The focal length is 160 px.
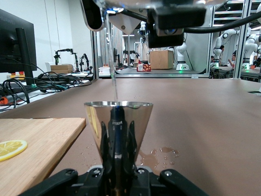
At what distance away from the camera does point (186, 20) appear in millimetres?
163

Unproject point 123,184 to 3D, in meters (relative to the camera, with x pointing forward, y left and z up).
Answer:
(0.107, 0.006, -0.057)

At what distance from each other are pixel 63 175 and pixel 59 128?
232mm

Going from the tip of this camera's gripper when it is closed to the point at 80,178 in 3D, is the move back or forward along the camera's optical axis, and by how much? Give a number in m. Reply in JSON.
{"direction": "back", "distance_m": 0.054}

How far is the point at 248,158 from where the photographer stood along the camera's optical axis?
0.24 meters

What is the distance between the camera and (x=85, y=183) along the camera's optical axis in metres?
0.10

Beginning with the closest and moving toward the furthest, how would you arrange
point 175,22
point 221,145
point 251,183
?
point 175,22 → point 251,183 → point 221,145

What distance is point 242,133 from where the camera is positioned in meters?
0.32

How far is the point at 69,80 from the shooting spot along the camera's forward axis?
44.28 inches

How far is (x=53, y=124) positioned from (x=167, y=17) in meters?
0.30

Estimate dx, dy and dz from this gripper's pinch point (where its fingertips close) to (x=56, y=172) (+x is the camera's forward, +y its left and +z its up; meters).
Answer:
(0.051, 0.093, -0.037)

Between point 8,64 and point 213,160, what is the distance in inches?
39.82

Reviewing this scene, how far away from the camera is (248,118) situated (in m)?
0.40

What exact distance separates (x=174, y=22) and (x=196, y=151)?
20.3 centimetres

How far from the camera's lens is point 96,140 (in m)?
0.11

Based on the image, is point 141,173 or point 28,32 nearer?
point 141,173

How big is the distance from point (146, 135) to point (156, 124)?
6.6 centimetres

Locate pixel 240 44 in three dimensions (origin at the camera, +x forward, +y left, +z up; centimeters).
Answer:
(118.4, -81.7, 41.2)

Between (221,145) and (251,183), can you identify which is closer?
(251,183)

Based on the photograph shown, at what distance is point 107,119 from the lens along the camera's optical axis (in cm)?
10.3

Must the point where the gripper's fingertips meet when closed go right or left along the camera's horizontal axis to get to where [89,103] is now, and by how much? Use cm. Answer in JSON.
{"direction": "left", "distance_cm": 2.0}

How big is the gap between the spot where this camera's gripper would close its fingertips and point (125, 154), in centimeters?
6.4

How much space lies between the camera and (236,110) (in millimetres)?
473

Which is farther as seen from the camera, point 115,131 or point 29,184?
point 29,184

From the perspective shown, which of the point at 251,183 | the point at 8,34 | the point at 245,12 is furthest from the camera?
the point at 245,12

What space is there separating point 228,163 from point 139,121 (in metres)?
0.20

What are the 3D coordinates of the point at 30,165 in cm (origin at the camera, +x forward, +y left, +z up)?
(20.3, 13.2, -8.5)
